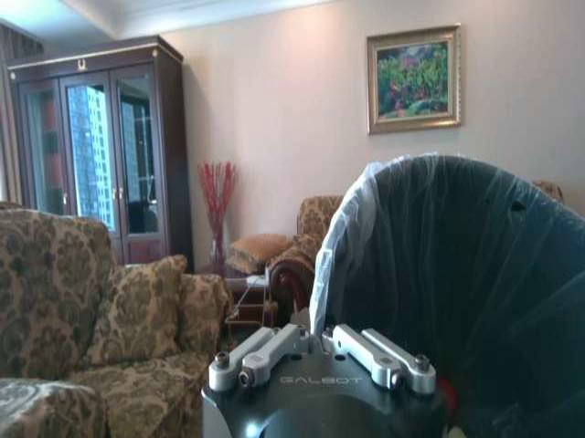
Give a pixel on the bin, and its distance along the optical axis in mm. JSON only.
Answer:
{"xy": [456, 291], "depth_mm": 251}

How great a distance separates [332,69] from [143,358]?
2.29m

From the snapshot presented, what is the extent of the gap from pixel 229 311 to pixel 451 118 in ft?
7.27

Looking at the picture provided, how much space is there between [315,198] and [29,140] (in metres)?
2.77

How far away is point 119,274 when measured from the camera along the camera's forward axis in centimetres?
150.0

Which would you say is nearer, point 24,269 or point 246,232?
point 24,269

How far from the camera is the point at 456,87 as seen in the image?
2520 millimetres

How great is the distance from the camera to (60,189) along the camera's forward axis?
2842mm

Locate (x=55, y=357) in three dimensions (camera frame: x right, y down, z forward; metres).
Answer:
(-0.980, 0.419, 1.218)

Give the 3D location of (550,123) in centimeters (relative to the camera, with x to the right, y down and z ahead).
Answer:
(211.9, -60.7, 242.2)

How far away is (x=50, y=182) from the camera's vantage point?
113.13 inches

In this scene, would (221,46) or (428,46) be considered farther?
(221,46)

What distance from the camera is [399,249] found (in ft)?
0.81

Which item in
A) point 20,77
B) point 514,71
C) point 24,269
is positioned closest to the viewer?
point 24,269

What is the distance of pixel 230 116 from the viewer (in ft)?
9.51

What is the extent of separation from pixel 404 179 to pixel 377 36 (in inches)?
106.99

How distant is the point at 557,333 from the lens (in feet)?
0.71

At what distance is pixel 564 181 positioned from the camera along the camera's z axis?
241.7 cm
